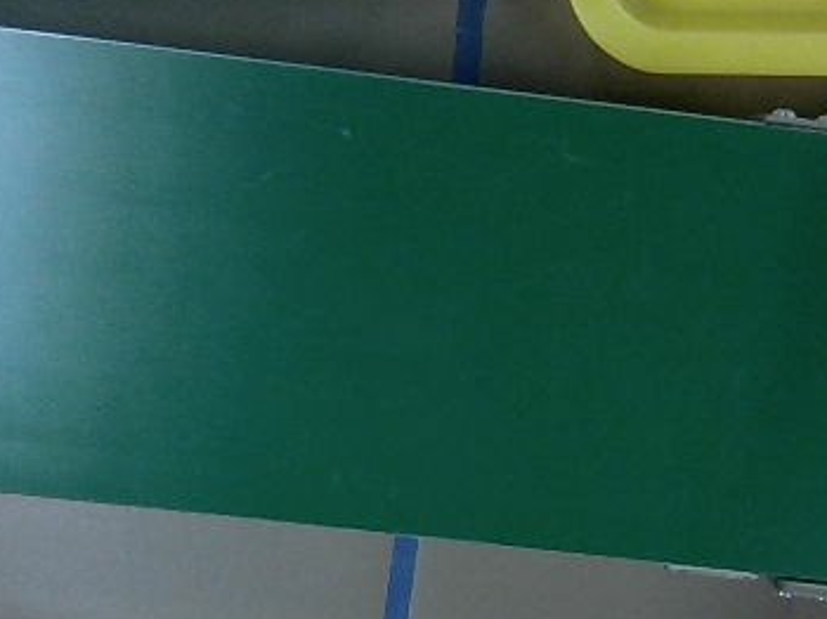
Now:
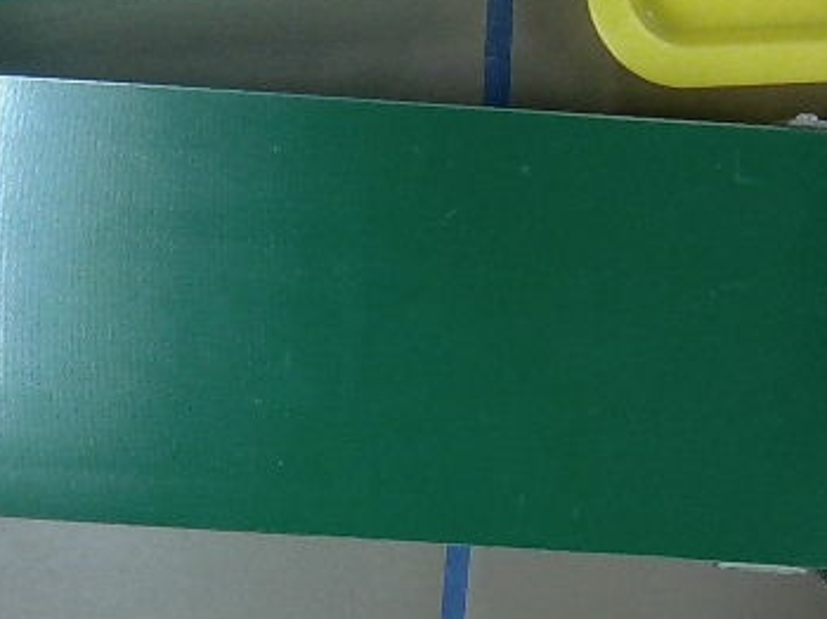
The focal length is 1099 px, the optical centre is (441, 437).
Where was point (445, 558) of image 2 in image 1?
[393, 545]
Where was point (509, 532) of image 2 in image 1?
[457, 525]
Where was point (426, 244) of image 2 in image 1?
[385, 224]
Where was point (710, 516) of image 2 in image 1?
[663, 517]
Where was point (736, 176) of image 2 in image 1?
[709, 170]
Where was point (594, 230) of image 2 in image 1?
[560, 219]
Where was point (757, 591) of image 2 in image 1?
[707, 590]
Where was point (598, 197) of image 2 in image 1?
[567, 185]
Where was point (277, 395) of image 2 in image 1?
[224, 373]
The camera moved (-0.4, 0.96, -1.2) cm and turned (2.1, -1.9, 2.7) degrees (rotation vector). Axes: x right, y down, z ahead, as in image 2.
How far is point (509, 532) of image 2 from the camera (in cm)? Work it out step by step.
Same point in image 1: (457, 525)
Lens distortion: small
Without the rotation = (457, 525) rotated by (-2.1, 1.9, -2.7) degrees = (499, 564)
Parallax in y = 564 - 532 = 32 px
Pixels from centre = 564 - 437 = 127 px
Depth = (focal length * move down - pixels from centre * move ahead) / parallax = (1099 * 0.96 - 127 * (-1.2)) / 32 = (1055.04 - (-152.4)) / 32 = 1207.44 / 32 = 37.7 cm
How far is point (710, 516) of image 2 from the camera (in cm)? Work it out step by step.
Same point in image 1: (663, 517)
Lens distortion: small
Without the rotation = (663, 517) rotated by (-2.1, 1.9, -2.7) degrees = (706, 547)
Parallax in y = 547 - 516 = 31 px
Pixels from centre = 547 - 437 = 110 px
Depth = (focal length * move down - pixels from centre * move ahead) / parallax = (1099 * 0.96 - 110 * (-1.2)) / 31 = (1055.04 - (-132)) / 31 = 1187.04 / 31 = 38.3 cm
